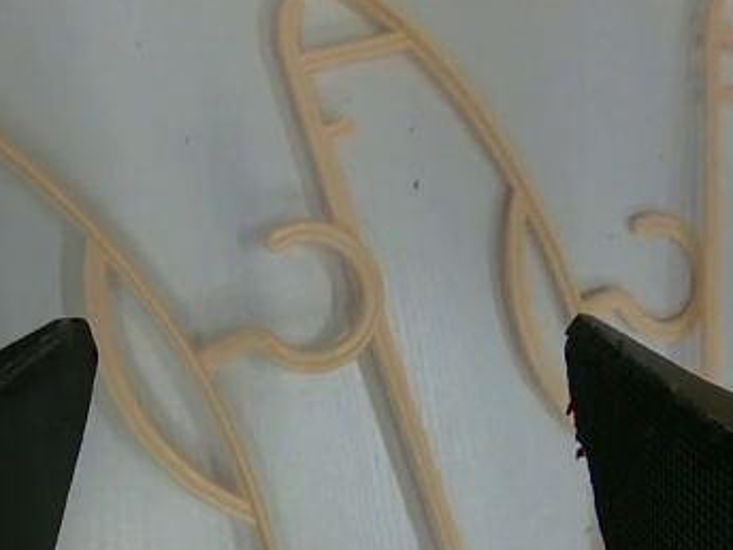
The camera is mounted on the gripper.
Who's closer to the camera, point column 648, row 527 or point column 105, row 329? point column 648, row 527
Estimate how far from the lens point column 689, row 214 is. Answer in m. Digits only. 0.453
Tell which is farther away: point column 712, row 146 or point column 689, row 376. point column 712, row 146
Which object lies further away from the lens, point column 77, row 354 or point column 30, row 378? point column 77, row 354
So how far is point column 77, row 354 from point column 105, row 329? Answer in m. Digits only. 0.205
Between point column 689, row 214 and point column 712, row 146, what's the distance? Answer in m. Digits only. 0.041
